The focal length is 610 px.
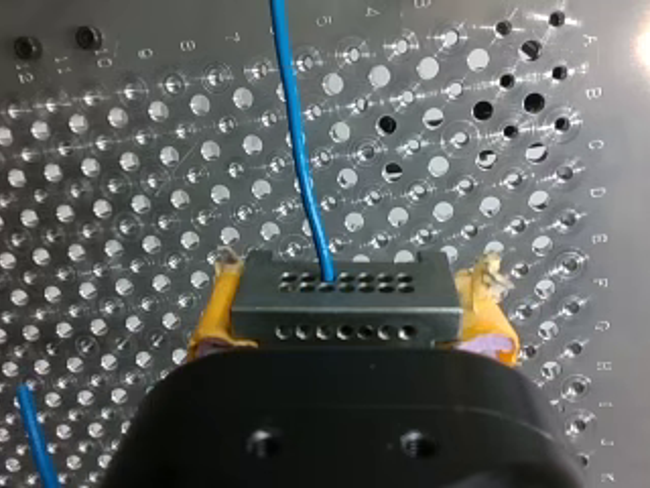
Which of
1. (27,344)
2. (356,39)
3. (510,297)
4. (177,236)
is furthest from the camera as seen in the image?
(27,344)

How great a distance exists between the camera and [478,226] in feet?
0.87

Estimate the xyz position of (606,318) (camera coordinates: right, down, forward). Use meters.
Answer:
(0.125, 0.033, 0.268)

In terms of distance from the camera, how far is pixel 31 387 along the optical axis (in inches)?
13.34

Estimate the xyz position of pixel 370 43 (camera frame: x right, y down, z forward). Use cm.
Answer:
(1.9, -8.3, 25.2)

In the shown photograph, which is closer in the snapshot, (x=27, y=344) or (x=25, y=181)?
(x=25, y=181)

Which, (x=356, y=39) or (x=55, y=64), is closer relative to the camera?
(x=356, y=39)

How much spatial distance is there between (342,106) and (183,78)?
2.81 inches

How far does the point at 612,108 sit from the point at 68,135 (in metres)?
0.24

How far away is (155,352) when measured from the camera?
317mm

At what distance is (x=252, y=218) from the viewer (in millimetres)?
285

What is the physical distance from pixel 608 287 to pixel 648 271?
0.058ft

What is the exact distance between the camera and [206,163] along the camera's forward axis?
0.28 m

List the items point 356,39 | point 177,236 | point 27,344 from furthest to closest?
point 27,344 → point 177,236 → point 356,39

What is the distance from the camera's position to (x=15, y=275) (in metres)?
0.32

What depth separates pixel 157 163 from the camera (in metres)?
0.28

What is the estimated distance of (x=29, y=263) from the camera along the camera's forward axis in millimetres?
315

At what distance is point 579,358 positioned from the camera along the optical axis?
0.905 feet

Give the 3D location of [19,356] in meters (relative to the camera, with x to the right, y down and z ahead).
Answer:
(-0.165, 0.061, 0.334)

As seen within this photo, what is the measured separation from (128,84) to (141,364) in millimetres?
142

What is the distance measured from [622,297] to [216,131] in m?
0.19

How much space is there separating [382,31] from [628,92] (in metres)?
0.10

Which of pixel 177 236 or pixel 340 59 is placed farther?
pixel 177 236
